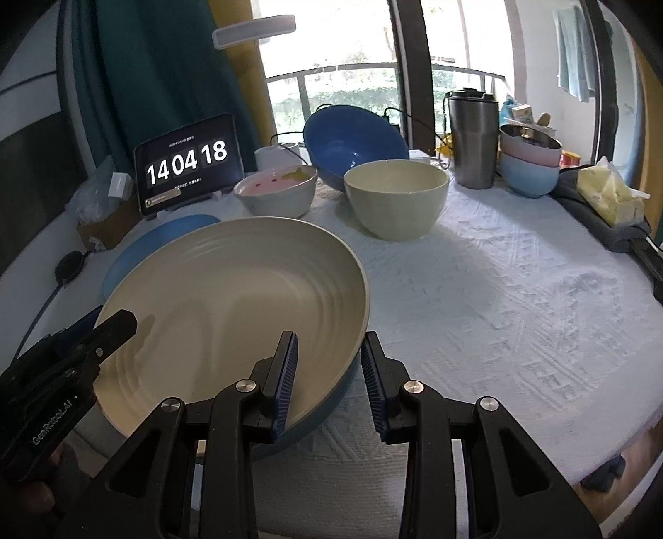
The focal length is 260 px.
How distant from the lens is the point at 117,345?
0.115 meters

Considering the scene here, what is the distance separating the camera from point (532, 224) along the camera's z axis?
10.18 inches

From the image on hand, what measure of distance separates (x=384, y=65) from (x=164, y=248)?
83.72 inches

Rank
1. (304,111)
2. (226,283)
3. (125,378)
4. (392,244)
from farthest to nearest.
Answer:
(304,111), (392,244), (226,283), (125,378)

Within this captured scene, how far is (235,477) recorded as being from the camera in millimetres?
41

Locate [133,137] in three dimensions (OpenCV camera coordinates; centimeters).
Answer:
(-49.8, -34.1, 44.1)

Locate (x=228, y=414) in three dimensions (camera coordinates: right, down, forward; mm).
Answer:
(-29, 42, 62)

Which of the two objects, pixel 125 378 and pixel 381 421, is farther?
pixel 125 378

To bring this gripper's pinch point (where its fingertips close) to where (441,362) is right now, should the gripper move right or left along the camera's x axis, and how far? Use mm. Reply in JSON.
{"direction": "right", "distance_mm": 76}

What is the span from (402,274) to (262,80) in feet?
1.581

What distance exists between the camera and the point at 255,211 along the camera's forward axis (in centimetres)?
31.2

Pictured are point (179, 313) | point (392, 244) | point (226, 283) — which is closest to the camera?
point (179, 313)

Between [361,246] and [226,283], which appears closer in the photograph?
[226,283]

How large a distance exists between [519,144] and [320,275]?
1.174 ft

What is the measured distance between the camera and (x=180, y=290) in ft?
0.615

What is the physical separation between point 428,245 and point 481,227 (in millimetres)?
88

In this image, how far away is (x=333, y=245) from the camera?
6.79 inches

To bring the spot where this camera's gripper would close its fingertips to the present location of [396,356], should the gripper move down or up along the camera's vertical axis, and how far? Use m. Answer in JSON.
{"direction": "down", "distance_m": 0.023}

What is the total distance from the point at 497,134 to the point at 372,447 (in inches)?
17.06

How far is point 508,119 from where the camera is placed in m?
0.374

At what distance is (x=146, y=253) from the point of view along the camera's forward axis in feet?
1.051

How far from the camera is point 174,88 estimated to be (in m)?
0.392

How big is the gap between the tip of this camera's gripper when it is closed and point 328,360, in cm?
1.2

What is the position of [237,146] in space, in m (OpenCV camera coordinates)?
(-0.190, -0.259, 0.463)

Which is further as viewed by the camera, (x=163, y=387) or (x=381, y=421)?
(x=163, y=387)

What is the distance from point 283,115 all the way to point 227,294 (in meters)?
2.034

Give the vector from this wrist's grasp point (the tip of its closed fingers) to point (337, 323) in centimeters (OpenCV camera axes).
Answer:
(0.4, -0.5, 1.9)
